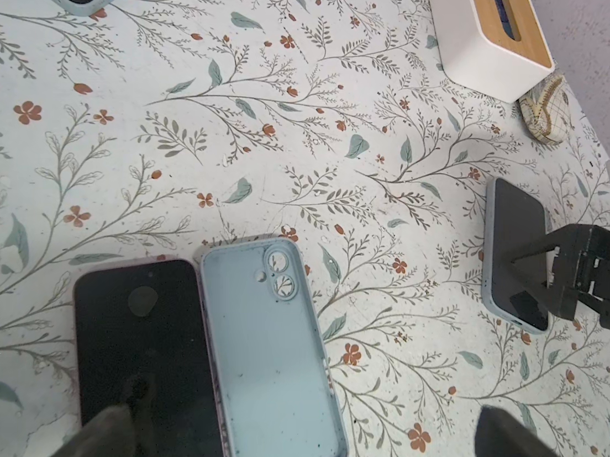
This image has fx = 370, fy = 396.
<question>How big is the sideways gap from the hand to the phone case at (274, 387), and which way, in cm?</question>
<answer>Left 1.7 centimetres</answer>
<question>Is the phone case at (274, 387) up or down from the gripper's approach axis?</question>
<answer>Down</answer>
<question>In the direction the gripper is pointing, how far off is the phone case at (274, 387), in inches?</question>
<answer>4.4 inches</answer>
